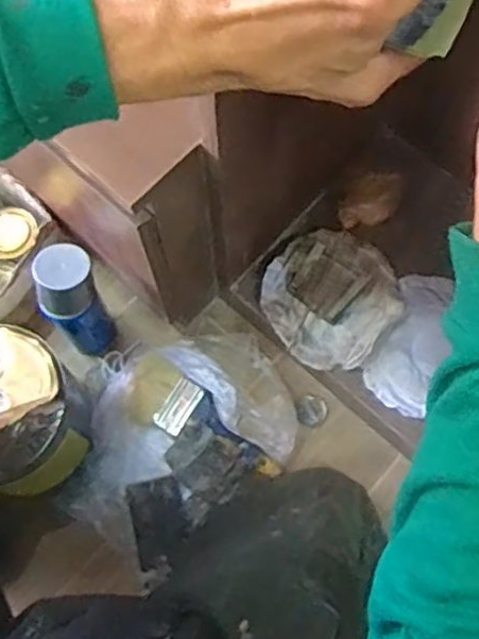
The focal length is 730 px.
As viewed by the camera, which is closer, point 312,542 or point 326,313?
point 312,542

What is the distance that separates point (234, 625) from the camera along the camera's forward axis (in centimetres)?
64.9

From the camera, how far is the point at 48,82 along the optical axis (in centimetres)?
29.0

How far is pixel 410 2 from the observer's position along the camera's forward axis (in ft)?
0.85

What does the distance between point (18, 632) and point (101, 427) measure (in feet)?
1.23

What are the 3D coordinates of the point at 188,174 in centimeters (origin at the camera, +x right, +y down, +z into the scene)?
(-4.8, -13.7, 68.6)

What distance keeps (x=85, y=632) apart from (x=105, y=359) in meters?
0.50

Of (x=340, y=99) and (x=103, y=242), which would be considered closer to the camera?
(x=340, y=99)

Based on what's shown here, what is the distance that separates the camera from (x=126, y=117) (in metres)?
0.71

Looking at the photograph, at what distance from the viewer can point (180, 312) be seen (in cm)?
95.8

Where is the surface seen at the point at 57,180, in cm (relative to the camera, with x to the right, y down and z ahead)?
(-24.4, -18.8, 98.6)

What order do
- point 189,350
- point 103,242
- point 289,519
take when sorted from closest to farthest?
1. point 289,519
2. point 103,242
3. point 189,350

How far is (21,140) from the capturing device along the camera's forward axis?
31.0cm

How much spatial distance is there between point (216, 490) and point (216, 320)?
0.23 meters

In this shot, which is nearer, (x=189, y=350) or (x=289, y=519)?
(x=289, y=519)

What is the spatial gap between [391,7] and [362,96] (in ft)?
0.19

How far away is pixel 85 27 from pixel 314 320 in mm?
686

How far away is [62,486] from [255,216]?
41.6 cm

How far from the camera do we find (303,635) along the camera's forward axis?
66.5 centimetres

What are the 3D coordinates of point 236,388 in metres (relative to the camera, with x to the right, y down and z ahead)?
(-0.004, 0.093, 1.008)

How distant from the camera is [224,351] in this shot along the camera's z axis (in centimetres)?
101.1

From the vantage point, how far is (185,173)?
68.0 centimetres

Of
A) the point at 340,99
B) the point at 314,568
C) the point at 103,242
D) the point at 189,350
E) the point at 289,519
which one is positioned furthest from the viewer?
the point at 189,350
